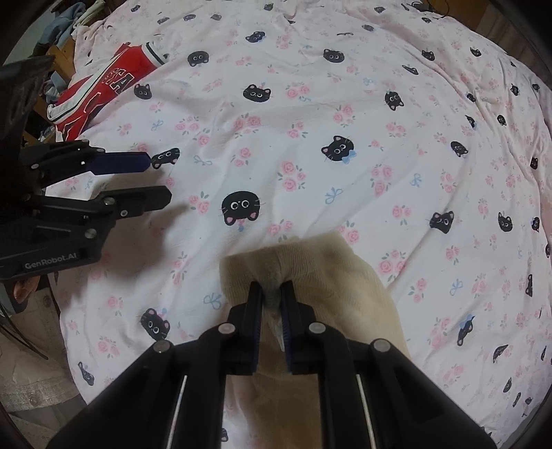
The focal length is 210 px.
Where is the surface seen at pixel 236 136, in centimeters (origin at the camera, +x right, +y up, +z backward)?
(-3.1, 9.2, -18.7)

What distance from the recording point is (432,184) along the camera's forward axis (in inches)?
6.78

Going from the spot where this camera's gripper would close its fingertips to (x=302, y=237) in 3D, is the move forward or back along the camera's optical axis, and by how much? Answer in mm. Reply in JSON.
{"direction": "forward", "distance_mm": 43}

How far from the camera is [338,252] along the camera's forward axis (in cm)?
13.0

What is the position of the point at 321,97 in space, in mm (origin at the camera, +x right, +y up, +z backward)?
(58, 153, -200)

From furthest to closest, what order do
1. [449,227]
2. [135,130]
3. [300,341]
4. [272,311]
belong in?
[135,130]
[449,227]
[272,311]
[300,341]

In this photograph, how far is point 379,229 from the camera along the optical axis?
0.170m

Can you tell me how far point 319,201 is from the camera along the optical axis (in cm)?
17.9

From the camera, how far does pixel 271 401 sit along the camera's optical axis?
115mm

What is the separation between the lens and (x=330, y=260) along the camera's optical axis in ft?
0.417

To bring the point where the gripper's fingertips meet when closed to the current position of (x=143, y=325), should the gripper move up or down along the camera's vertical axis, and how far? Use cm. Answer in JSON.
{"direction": "down", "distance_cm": 4.5}

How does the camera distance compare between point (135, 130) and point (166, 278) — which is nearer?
point (166, 278)

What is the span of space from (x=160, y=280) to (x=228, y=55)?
301 mm

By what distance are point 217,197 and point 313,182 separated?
0.278ft

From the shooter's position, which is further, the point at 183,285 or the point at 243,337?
the point at 183,285

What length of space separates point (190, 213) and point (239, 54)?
24.2 cm

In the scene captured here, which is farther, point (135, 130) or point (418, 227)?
point (135, 130)

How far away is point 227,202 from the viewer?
170 millimetres

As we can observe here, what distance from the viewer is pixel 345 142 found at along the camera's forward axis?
0.621 feet

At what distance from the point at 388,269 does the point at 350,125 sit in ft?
0.492

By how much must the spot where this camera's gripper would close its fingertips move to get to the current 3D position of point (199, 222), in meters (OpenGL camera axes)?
(-0.060, 0.046, -0.044)

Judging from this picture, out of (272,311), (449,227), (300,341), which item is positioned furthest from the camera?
(449,227)

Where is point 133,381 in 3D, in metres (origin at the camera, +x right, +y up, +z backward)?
(-0.045, -0.049, -0.047)

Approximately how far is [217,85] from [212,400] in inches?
11.22

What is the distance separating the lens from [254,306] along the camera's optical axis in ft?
0.314

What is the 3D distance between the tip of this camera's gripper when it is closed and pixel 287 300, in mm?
33

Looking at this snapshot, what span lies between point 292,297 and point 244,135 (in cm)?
15.6
